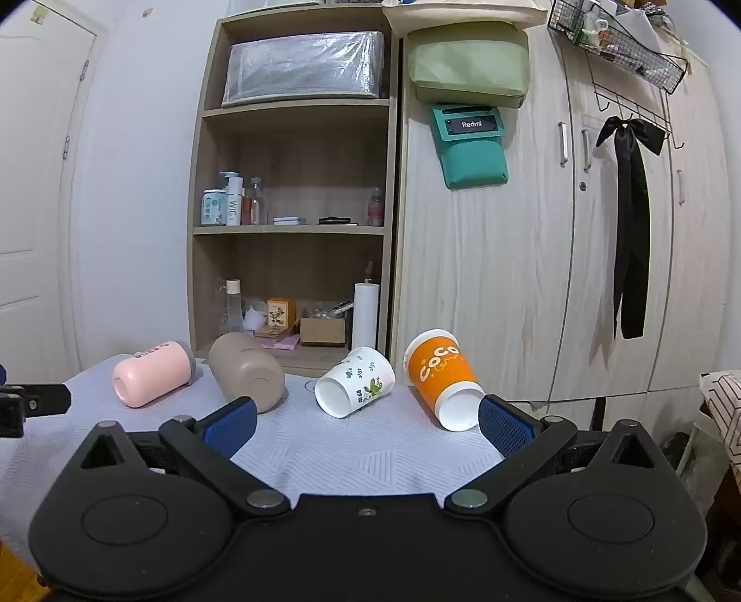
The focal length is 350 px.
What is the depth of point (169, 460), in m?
0.07
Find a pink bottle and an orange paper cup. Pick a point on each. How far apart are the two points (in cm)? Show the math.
Pink bottle: pixel (142, 377), depth ≈ 33.7 cm
Orange paper cup: pixel (436, 366), depth ≈ 39.8 cm
Offset in the image plane ≈ 34.3 cm
Depth offset = 39.8 − 33.7 = 6.1 cm
Total distance = √(offset in the image plane² + depth offset²) = √(34.3² + 6.1²) = 34.8 cm
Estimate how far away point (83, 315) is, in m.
1.14
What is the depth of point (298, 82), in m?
0.63
